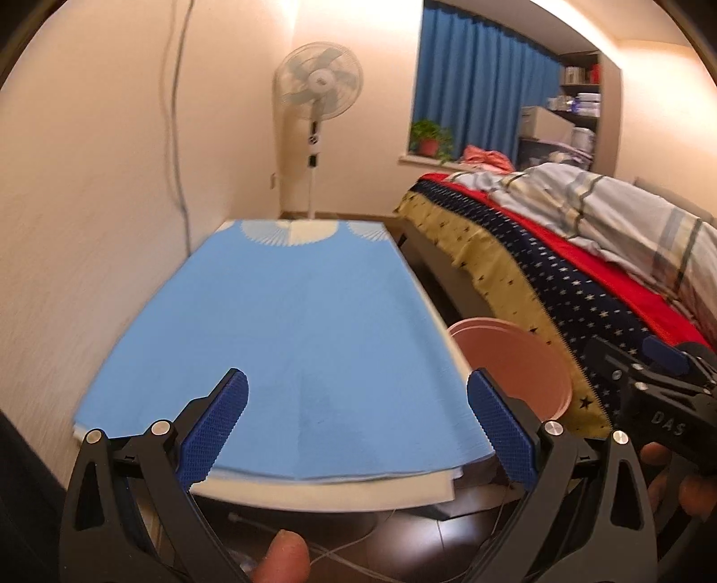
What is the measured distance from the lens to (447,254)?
35.11 inches

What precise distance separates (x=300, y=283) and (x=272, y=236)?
9.34 inches

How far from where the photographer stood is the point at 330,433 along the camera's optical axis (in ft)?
0.779

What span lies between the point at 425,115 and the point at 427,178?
1.326m

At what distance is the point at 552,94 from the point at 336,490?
345.5 centimetres

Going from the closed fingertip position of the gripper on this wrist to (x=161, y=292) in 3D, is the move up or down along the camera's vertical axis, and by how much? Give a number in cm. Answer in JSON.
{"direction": "up", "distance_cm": 3.6}

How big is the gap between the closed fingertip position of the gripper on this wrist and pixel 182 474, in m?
0.093

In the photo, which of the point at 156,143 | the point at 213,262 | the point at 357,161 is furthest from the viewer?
the point at 357,161

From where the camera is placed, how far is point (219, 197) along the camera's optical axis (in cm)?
65.1

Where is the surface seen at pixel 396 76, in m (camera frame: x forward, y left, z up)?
(1.304, -0.229, 1.322)

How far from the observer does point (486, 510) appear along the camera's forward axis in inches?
14.83

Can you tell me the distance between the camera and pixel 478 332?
1.594ft

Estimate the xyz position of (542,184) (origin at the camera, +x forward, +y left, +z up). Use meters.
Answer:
(0.608, -0.517, 0.304)

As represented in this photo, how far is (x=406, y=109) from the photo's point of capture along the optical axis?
1.429 metres

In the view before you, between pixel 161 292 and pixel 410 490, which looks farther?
pixel 161 292

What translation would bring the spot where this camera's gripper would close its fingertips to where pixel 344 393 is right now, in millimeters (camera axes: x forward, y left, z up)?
(151, 15, -73)

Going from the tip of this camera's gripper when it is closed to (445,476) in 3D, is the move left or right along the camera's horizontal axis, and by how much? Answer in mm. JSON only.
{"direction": "right", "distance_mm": 81}

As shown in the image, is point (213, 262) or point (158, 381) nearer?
point (158, 381)

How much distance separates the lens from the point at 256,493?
6.95 inches

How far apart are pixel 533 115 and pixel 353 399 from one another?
276.0 cm

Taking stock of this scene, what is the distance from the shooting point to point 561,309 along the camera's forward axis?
15.43 inches

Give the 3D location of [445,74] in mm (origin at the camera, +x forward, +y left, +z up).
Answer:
(1764, -755, 1899)

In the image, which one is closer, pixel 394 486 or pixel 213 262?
pixel 394 486

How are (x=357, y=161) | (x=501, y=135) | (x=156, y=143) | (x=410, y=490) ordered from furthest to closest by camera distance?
(x=501, y=135)
(x=357, y=161)
(x=156, y=143)
(x=410, y=490)

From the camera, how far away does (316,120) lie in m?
1.237

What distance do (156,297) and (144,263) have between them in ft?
0.205

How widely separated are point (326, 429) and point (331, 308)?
0.206 metres
